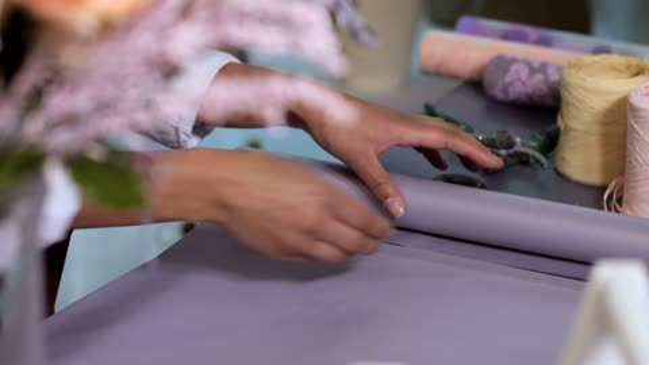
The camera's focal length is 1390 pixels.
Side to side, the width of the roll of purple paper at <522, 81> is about 0.05 m.
